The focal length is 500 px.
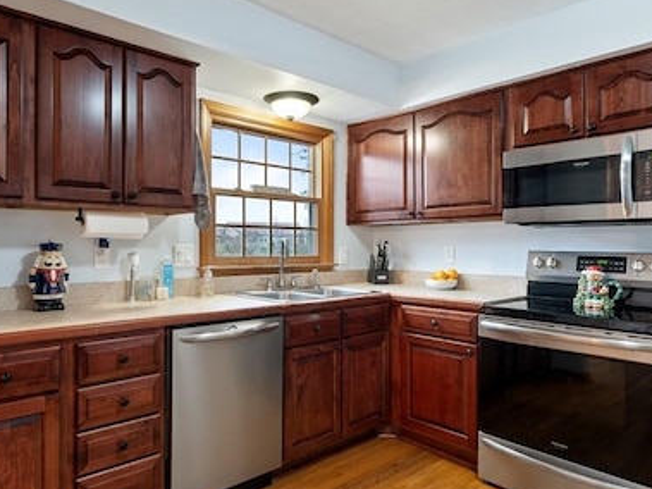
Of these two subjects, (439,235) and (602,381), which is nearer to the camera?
(602,381)

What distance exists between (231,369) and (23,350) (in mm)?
904

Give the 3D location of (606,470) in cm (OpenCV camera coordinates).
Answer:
(118, 96, 229)

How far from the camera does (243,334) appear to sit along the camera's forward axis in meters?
2.31

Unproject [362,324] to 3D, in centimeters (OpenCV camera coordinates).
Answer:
(20, 46, 297)

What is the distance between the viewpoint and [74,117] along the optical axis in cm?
202

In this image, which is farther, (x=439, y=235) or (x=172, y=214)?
(x=439, y=235)

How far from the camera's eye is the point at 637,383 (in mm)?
2200

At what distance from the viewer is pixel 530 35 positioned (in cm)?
278

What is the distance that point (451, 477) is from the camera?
2.72 m

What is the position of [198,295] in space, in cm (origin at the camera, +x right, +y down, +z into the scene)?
(-74, 29, 284)

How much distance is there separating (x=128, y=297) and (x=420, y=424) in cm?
181

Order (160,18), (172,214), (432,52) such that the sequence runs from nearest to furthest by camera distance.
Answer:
1. (160,18)
2. (172,214)
3. (432,52)

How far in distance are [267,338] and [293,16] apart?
167cm

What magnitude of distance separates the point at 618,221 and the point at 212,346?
2007mm

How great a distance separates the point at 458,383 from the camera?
282 cm

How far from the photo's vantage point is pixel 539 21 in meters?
2.74

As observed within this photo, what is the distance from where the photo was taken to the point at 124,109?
2179 mm

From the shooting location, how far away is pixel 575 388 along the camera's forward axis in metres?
2.36

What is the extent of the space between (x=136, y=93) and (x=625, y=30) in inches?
89.5

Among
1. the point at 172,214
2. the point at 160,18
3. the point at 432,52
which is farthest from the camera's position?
the point at 432,52

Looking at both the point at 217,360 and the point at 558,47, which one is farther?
the point at 558,47

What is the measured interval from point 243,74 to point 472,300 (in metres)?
1.72
